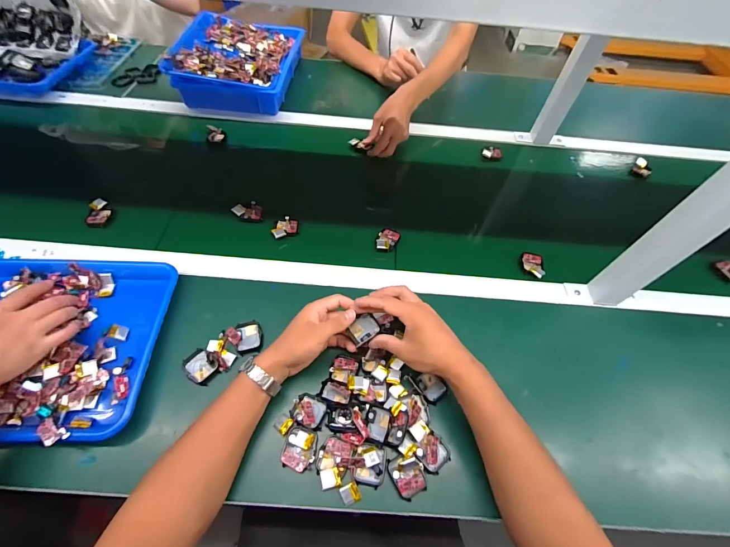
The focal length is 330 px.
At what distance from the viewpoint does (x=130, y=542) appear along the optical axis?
30.8cm

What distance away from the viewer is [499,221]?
35.53 inches

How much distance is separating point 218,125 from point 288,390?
698 mm

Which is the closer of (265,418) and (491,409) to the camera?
(491,409)

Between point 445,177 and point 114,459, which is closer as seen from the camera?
point 114,459

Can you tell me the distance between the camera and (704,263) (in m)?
0.610

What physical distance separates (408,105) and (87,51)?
2.644ft

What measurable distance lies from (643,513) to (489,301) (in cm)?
31.4

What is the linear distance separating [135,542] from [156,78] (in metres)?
0.946

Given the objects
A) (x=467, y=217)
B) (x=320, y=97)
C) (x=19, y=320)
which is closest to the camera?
(x=19, y=320)

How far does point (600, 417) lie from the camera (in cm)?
45.3

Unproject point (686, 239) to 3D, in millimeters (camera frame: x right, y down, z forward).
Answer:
(398, -42, 414)

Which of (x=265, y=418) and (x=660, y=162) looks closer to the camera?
(x=265, y=418)

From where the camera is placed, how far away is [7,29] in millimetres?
794

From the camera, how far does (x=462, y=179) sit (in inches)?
50.18

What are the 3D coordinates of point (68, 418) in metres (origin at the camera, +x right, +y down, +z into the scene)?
(-0.359, 0.176, 0.406)

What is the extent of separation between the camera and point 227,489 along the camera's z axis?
1.206 feet

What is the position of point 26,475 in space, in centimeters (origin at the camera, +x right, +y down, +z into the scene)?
(-40.8, 24.4, 40.4)

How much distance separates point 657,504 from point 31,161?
1.943 m

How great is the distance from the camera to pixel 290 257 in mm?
609

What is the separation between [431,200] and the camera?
136.7cm

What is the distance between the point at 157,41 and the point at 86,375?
104.1 centimetres

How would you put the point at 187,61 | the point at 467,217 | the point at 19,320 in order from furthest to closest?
the point at 467,217
the point at 187,61
the point at 19,320
